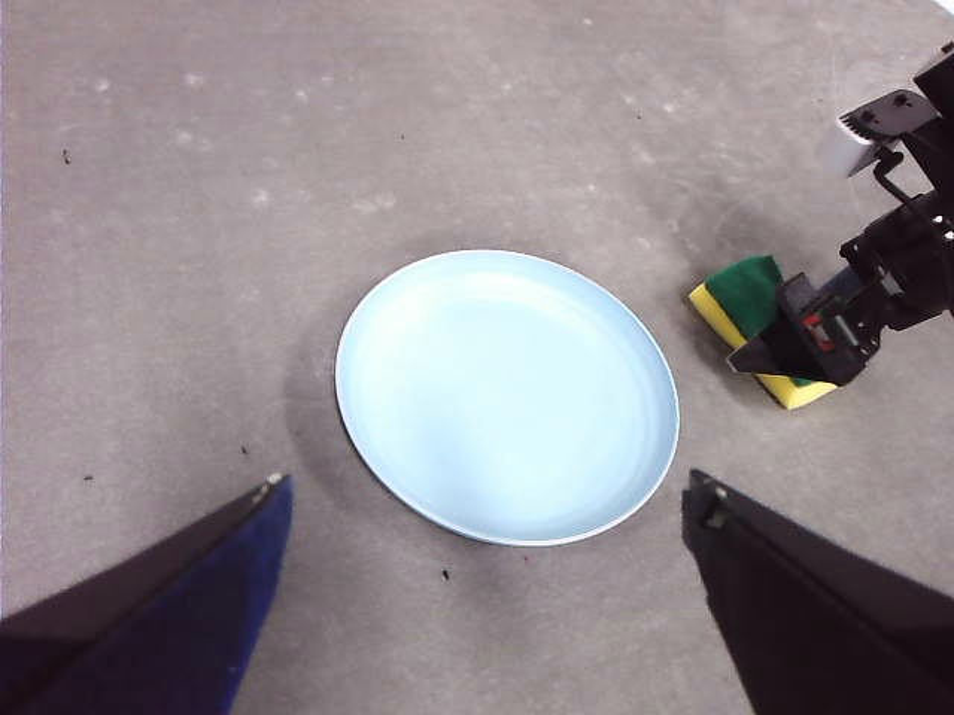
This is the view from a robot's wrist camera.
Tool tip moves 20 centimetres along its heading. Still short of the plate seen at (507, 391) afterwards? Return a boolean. true
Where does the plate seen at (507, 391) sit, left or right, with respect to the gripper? right
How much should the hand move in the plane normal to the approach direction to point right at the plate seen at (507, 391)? 1.1 centimetres to the right and 9.0 centimetres down
